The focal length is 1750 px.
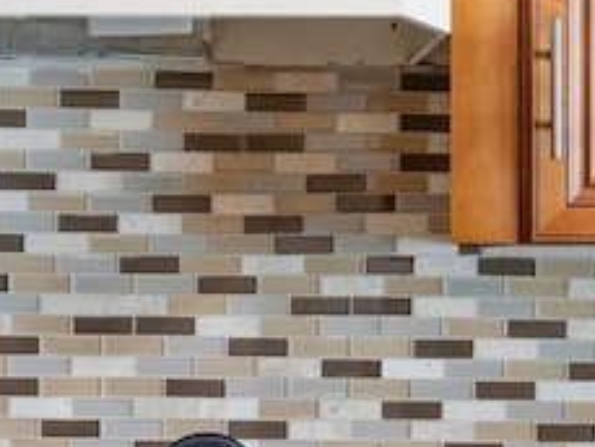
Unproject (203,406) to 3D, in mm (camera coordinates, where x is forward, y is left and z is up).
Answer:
(2308, 123, -241)

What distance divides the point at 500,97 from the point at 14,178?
2.13ft

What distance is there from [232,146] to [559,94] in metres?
0.48

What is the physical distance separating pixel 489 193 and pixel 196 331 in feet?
1.53

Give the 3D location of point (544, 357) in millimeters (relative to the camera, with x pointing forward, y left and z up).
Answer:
(2360, -324, -177)

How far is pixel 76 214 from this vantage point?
2.31m

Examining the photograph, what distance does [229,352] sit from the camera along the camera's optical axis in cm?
232

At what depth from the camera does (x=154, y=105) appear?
2320mm

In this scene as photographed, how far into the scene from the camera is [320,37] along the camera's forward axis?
2.28 metres

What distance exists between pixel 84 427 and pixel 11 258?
0.80ft

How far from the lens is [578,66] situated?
205 cm

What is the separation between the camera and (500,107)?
2.07 m

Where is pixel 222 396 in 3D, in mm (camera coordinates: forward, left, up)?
(2314, 99, -228)

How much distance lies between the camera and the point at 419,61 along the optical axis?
2326mm

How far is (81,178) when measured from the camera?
90.8 inches

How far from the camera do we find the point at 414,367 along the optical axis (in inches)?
92.3

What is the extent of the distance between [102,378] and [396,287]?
407mm

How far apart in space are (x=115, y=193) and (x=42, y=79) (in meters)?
0.18
